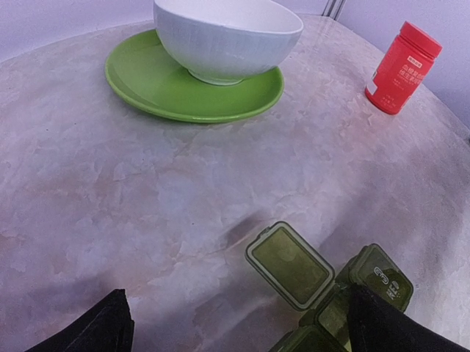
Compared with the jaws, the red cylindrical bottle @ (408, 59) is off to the right.
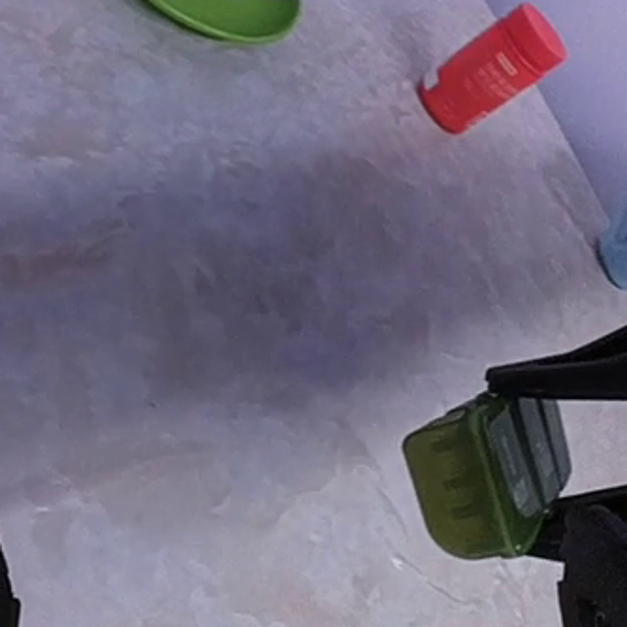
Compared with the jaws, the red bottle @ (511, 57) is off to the right.
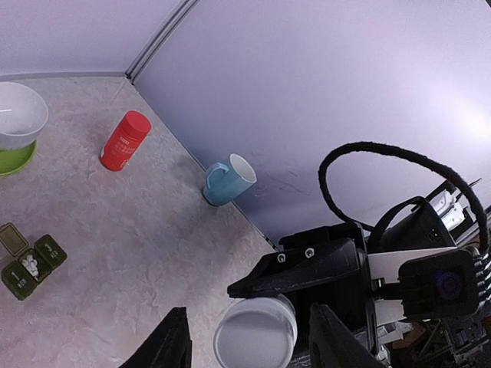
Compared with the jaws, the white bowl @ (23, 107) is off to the left.
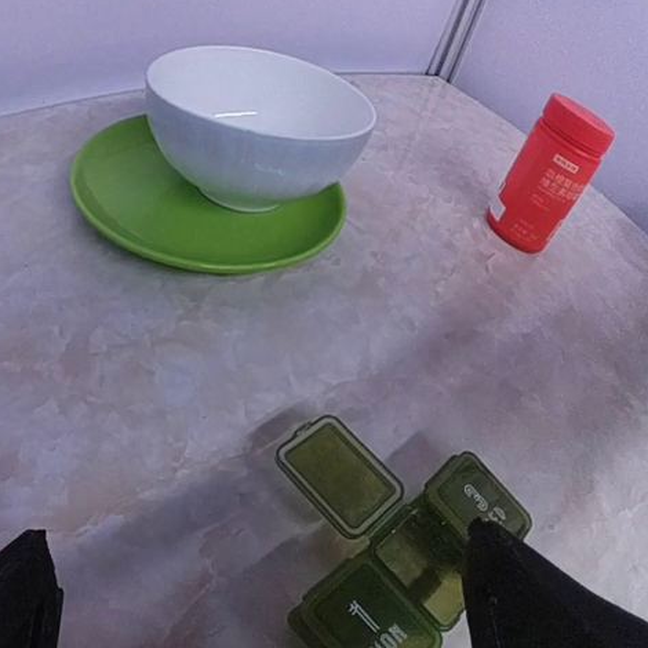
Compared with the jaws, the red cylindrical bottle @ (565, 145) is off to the right.
